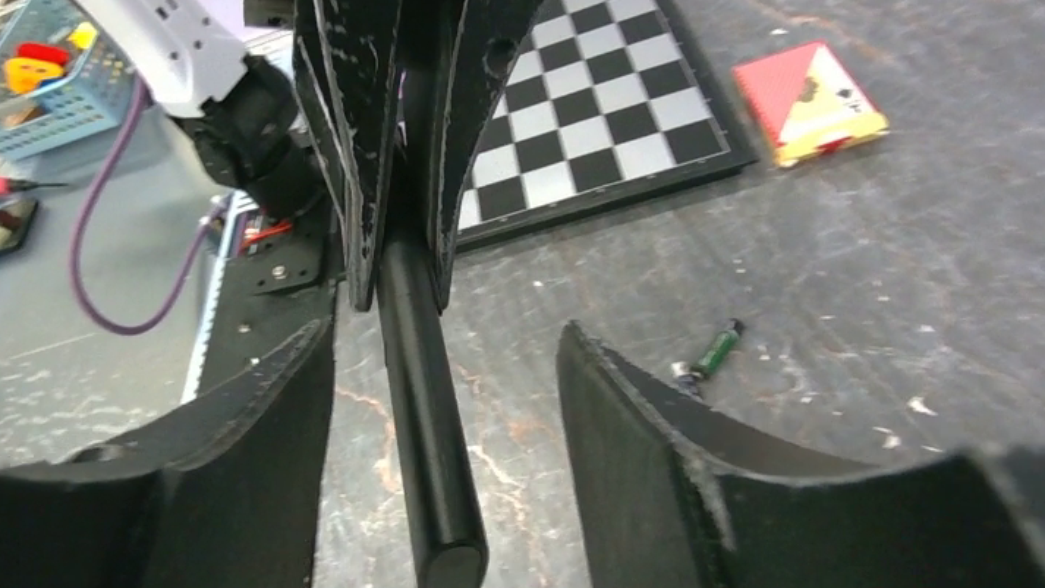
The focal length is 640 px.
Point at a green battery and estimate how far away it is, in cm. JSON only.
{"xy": [726, 339], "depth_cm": 37.1}
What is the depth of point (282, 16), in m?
0.186
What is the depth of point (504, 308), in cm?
44.6
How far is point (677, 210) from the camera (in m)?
0.442
